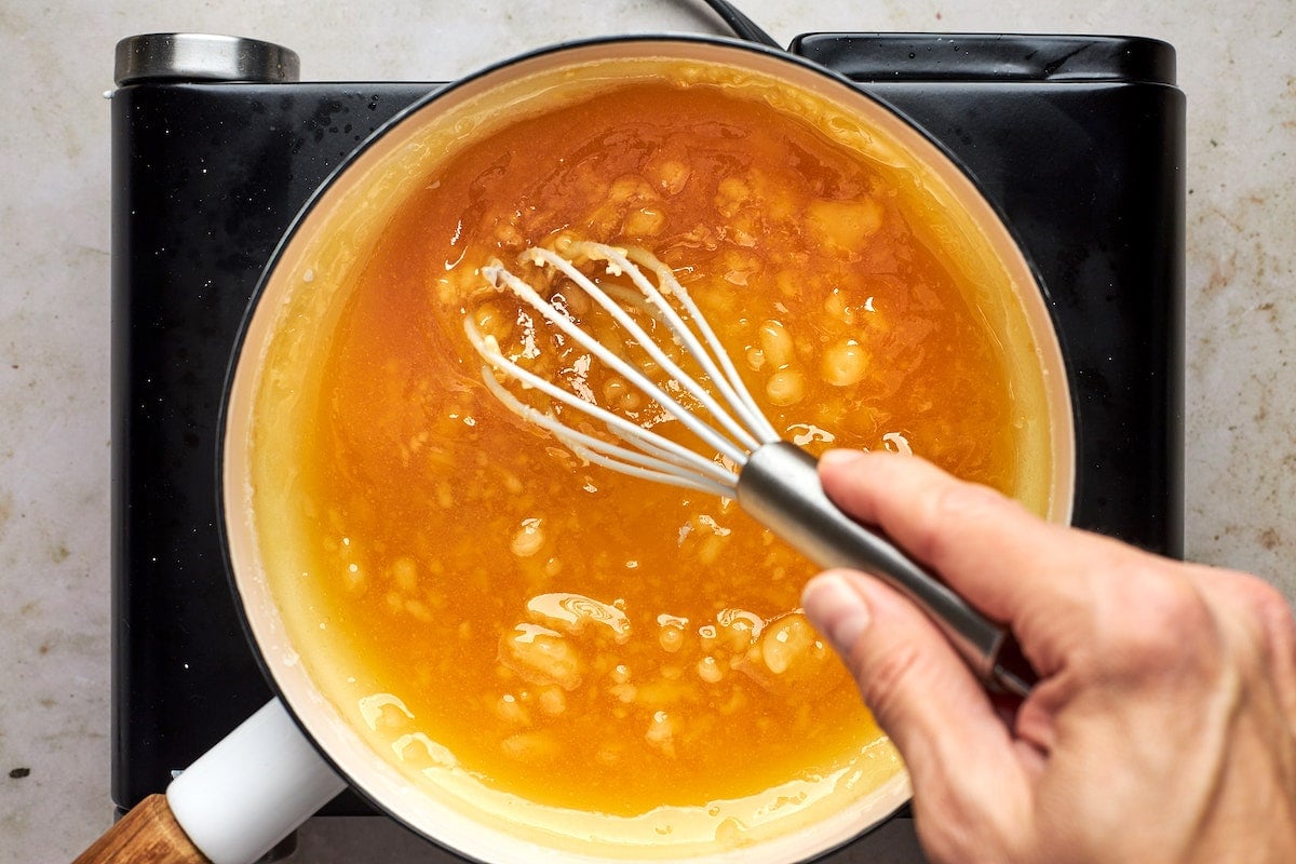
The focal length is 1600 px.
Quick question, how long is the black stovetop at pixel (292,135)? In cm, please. Somewhere around 29.1 cm.
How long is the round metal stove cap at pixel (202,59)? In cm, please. Around 4.9 cm, longest side.
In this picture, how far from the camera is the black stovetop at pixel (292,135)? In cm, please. I'd estimate 42.5 cm.
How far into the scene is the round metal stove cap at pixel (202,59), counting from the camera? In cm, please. Maybe 42.6 cm.
